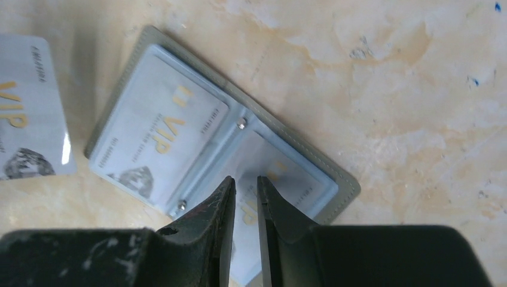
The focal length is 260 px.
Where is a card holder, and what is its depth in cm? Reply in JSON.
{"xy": [185, 133], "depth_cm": 15.7}
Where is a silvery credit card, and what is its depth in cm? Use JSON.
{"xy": [257, 159], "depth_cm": 15.5}
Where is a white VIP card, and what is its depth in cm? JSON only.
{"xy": [36, 150], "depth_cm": 15.2}
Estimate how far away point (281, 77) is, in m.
0.150
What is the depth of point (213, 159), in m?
0.162
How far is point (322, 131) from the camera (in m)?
0.151
